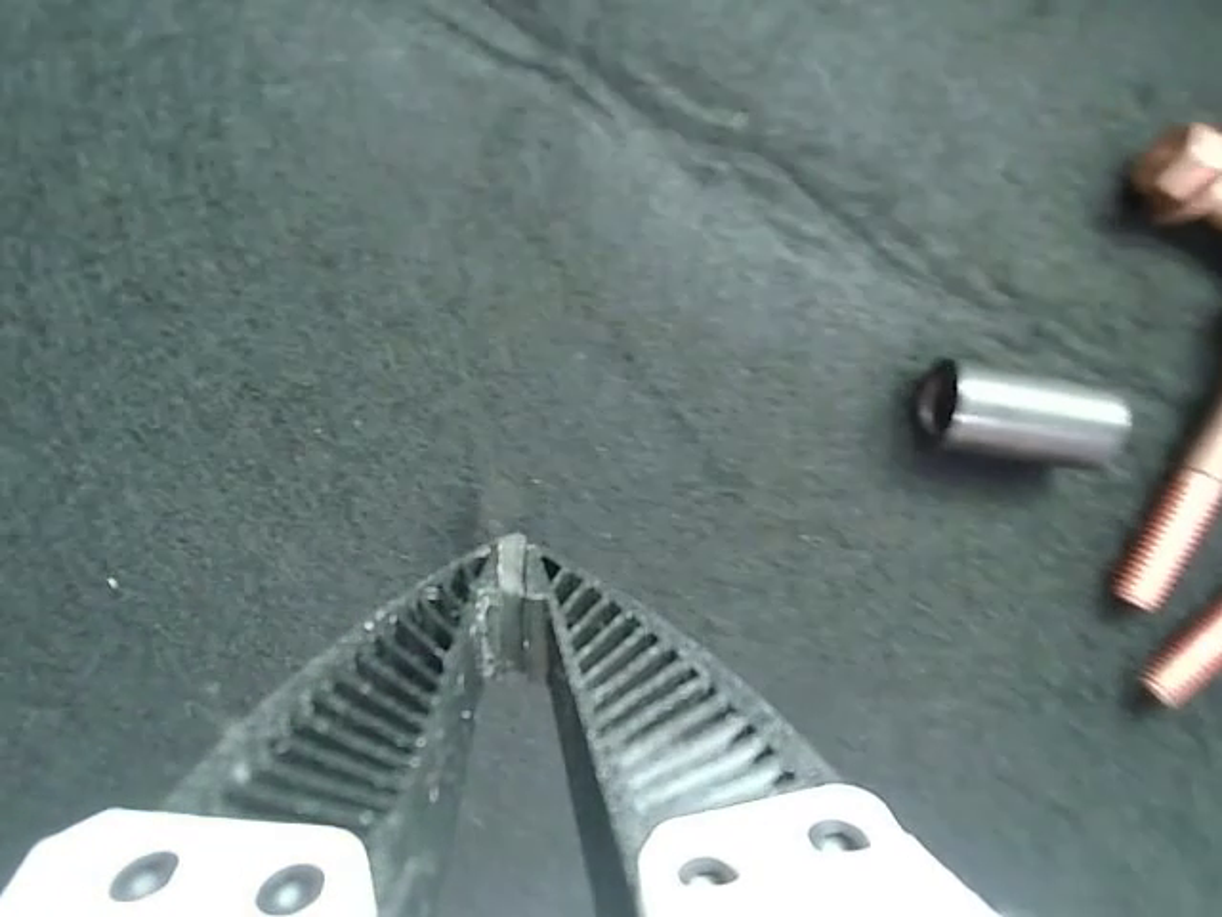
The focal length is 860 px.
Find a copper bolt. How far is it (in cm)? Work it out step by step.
Location: (1177, 172)
Edge pixels: (1176, 127), (1176, 222)
Span in pixels = 222 - 127 = 95 px
Physical span ≈ 1.8 cm
Depth = focal length × physical span / span in pixels = 860 × 1.8 / 95 = 16.3 cm
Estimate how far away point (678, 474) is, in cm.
16.5
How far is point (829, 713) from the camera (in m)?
0.168
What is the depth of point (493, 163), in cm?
16.2
